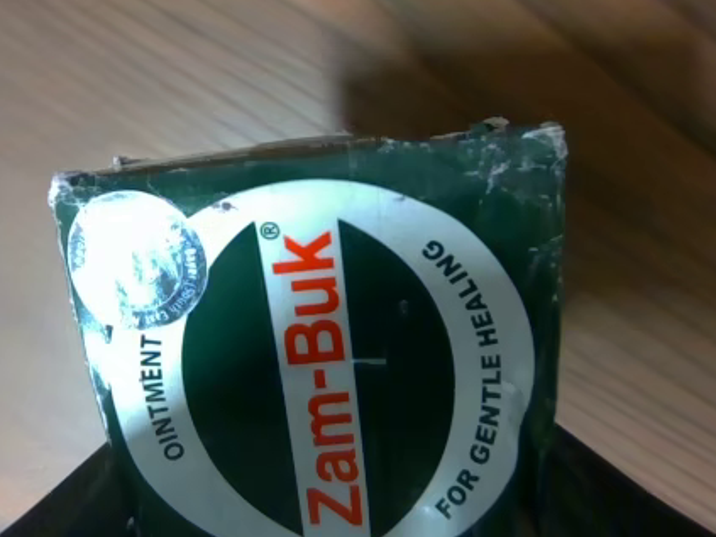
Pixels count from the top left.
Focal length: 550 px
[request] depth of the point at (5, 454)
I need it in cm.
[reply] Approximately 18.2 centimetres.
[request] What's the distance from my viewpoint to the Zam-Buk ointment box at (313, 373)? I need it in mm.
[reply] That's 70 millimetres.
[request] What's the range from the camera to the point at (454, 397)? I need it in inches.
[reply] It's 2.8 inches away.
